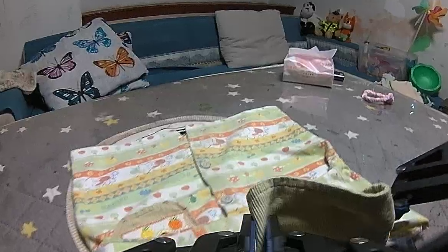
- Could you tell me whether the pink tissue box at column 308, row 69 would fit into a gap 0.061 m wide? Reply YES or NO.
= NO
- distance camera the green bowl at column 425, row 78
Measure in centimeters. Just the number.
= 183.0
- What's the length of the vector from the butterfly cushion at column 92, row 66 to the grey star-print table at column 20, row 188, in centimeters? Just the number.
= 127.3
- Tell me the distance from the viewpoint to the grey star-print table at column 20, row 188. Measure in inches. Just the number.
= 10.5
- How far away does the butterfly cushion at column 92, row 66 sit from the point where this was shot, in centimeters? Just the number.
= 128.2
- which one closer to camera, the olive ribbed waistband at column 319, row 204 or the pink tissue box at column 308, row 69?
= olive ribbed waistband
